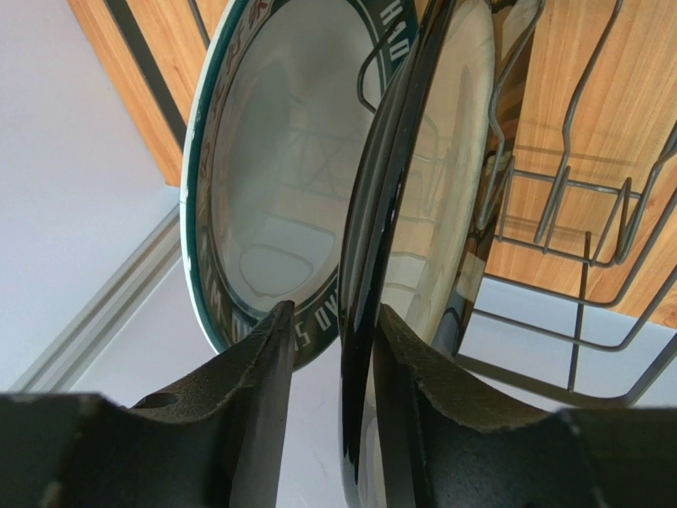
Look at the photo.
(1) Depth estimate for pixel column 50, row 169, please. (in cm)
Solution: 39.9
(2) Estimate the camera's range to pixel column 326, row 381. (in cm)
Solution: 41.9
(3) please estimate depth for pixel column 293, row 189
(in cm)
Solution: 21.2
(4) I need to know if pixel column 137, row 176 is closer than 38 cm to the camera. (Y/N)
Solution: N
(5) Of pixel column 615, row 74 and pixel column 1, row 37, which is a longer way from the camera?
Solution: pixel column 1, row 37
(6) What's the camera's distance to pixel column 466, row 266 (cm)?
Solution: 26.2
